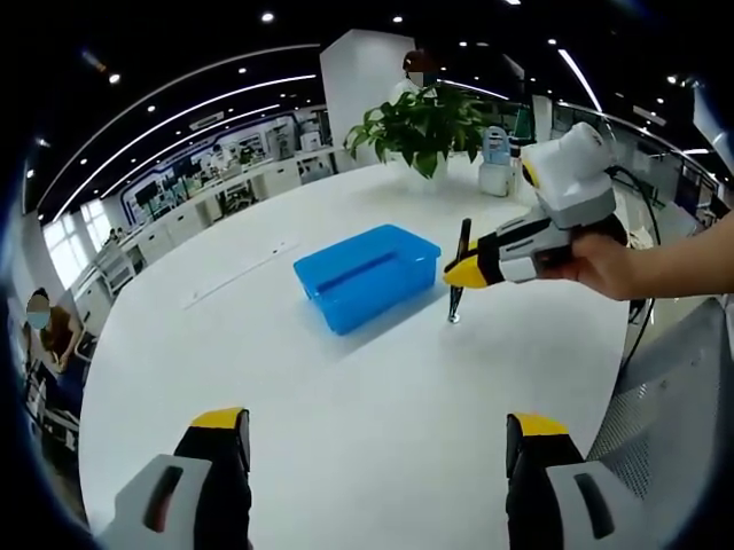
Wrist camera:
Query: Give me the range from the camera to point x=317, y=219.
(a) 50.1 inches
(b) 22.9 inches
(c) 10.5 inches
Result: b
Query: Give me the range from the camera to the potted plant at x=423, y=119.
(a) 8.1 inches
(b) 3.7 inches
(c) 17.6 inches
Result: c
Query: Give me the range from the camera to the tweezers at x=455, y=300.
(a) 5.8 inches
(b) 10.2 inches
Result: b
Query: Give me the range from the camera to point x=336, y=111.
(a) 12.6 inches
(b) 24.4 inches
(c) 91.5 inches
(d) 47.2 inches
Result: c
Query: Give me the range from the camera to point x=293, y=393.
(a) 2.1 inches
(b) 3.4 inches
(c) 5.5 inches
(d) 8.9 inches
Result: d
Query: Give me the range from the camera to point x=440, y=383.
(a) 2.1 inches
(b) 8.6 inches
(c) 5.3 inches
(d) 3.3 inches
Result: b
